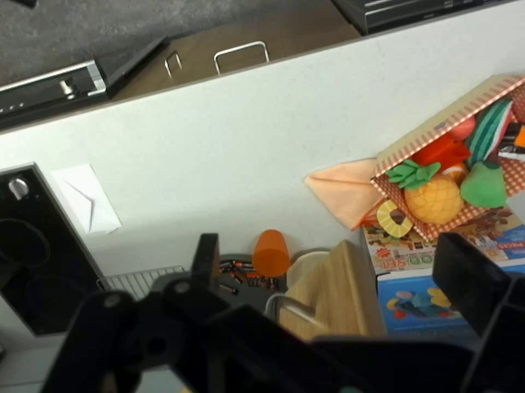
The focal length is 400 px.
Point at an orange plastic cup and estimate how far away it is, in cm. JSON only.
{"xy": [270, 255], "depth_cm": 81.9}
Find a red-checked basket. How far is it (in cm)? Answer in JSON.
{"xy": [515, 86], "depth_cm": 59.1}
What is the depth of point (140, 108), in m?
0.75
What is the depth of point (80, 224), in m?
0.91
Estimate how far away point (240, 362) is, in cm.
8.5
